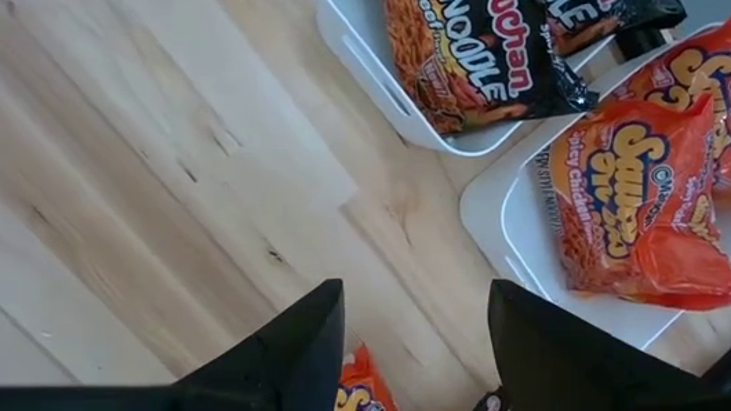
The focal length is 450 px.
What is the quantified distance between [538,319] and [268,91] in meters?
0.257

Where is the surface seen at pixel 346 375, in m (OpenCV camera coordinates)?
(-0.012, 0.111, 0.288)

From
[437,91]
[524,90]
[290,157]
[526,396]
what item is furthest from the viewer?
[290,157]

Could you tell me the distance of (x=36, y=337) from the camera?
0.283 meters

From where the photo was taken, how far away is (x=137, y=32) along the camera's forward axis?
0.924 ft

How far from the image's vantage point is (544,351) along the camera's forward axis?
7.6 cm

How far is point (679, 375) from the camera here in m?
0.060

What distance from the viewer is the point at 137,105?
0.285 metres

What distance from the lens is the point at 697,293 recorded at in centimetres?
26.0

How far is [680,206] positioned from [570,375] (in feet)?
0.794

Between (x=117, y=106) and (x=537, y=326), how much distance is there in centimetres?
28.6

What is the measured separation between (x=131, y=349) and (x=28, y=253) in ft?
0.282

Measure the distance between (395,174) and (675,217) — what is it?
17.6 cm

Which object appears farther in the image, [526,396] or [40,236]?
[40,236]

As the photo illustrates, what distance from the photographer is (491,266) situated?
34.0cm

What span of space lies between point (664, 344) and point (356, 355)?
0.905 feet

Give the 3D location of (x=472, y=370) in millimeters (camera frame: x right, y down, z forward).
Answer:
(84, 129, 344)

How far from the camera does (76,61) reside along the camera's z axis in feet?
0.907

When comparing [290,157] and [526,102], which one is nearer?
[526,102]

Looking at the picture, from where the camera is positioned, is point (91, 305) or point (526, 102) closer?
point (526, 102)

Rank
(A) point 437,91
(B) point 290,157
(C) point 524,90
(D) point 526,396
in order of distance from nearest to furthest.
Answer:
1. (D) point 526,396
2. (C) point 524,90
3. (A) point 437,91
4. (B) point 290,157

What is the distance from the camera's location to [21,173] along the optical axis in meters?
0.275

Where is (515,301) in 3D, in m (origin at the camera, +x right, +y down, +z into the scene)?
(0.031, 0.020, 0.090)
